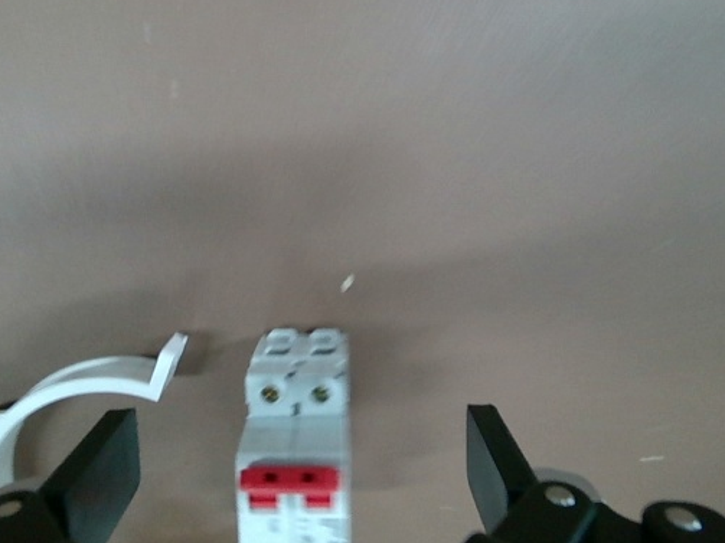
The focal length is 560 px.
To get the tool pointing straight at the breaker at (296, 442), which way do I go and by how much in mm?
Needs 3 mm left and 17 mm down to point at the breaker at (296, 442).
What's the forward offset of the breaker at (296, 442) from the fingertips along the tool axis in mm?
Something like 15 mm.
